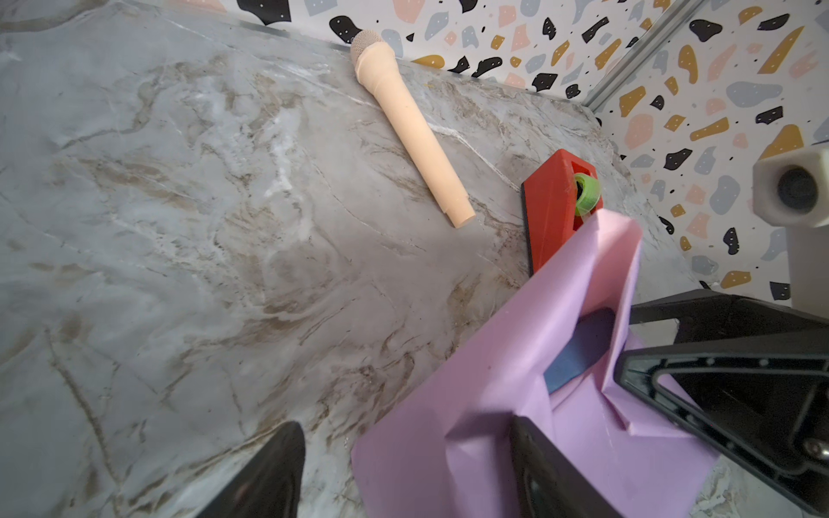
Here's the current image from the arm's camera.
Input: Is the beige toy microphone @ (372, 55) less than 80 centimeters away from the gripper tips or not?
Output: Yep.
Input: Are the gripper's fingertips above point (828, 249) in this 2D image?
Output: Nope.
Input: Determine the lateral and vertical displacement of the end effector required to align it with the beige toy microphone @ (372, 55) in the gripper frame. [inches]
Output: Move 1.4 inches left and 5.7 inches up.
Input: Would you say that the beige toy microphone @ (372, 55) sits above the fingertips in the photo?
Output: Yep.
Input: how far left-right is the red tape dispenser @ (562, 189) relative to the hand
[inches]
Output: Approximately 7.0 inches right.
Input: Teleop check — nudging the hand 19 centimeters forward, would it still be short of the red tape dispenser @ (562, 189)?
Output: Yep.
